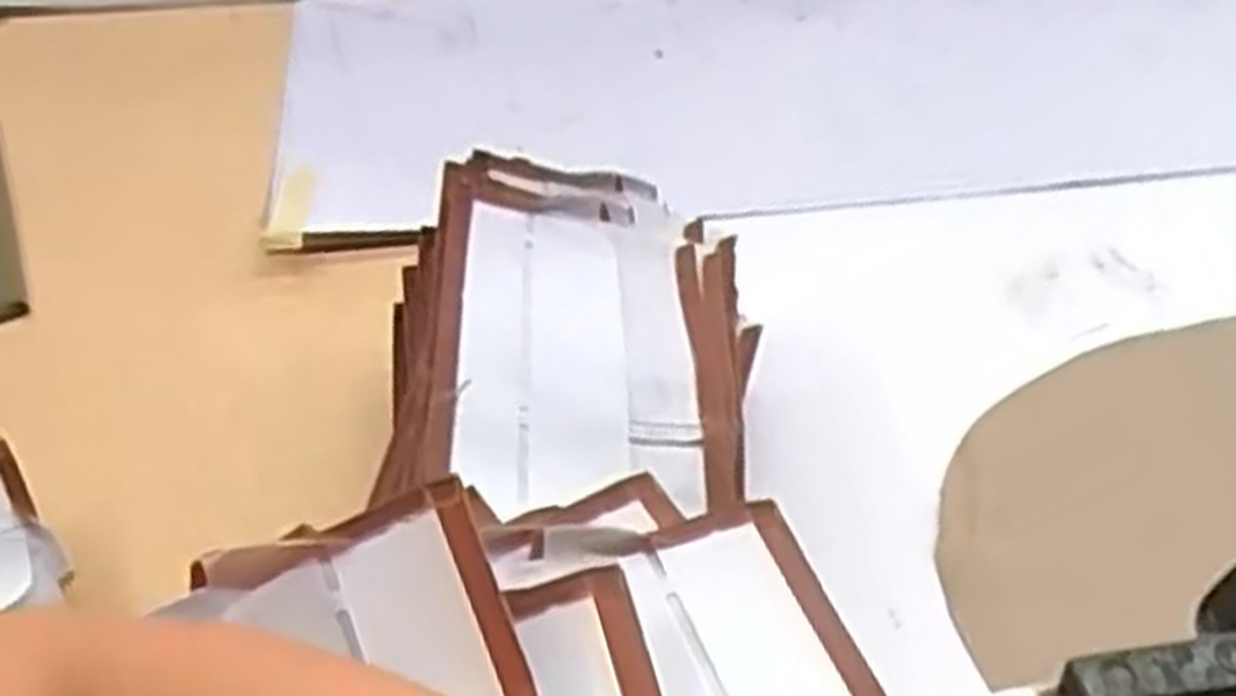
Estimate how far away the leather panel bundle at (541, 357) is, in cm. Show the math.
Endpoints: (398, 330), (761, 330)
Actual span: about 14.6 cm
Span in pixels = 761 - 398 = 363 px
Focal length: about 1270 px
Depth = focal length * actual span / span in pixels = 1270 * 14.6 / 363 = 51.1 cm
